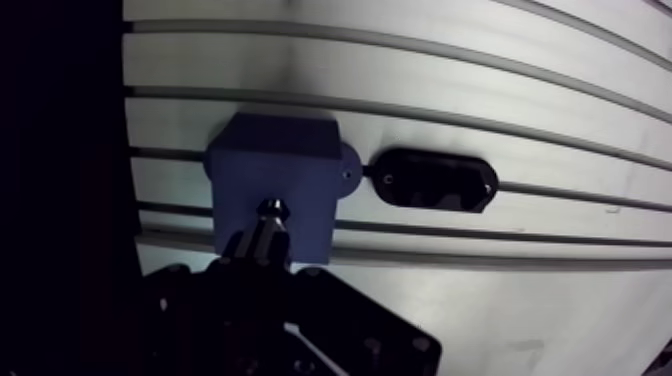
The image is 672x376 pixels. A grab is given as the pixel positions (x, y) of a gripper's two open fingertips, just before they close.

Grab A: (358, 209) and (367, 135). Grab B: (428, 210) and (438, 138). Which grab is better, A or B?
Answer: B

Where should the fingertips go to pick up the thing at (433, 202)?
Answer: [[420, 133], [437, 216]]

